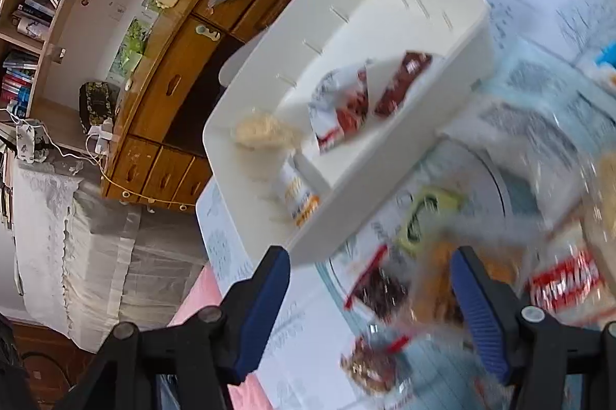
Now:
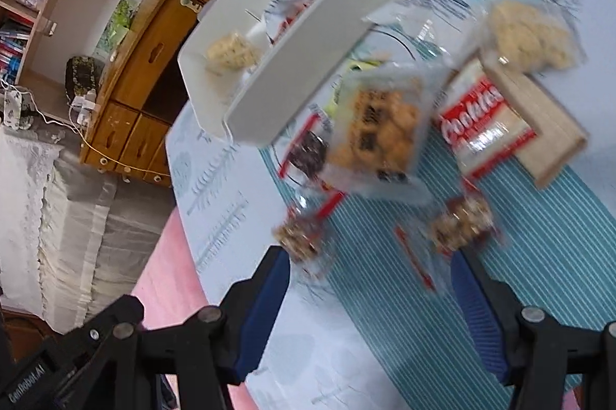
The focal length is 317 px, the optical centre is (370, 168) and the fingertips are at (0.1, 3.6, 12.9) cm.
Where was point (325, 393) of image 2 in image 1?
out of view
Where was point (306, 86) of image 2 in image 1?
[370, 206]
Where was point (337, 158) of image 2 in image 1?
[414, 310]
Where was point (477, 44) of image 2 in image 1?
[579, 200]
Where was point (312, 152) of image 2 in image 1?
[382, 290]
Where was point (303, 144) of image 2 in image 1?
[372, 281]
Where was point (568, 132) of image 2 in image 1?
out of view
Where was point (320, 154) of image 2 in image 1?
[391, 294]
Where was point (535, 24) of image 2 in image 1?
out of view
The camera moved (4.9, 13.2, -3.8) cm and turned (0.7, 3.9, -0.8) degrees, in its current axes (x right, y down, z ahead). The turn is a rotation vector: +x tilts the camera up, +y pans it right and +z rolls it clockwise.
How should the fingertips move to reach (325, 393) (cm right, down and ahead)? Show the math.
Match in image 1: out of view, so can't triangulate
Estimated depth ≈ 25.7 cm
Right of the camera ≈ -4.5 cm
Down from the camera ≈ 22.6 cm
Offset = (right, down, depth) - fingertips = (-4.5, 22.6, 25.7) - (0.1, 3.6, 12.9) = (-4.6, 19.0, 12.8) cm
Between the fingers? no
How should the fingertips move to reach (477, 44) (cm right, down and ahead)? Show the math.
Match in image 1: (579, 200)
Lens distortion: too large to triangulate
Estimated depth ≈ 23.6 cm
Right of the camera ≈ 8.8 cm
Down from the camera ≈ -10.3 cm
Offset = (right, down, depth) - fingertips = (8.8, -10.3, 23.6) - (0.1, 3.6, 12.9) = (8.7, -13.9, 10.7) cm
Between the fingers? no
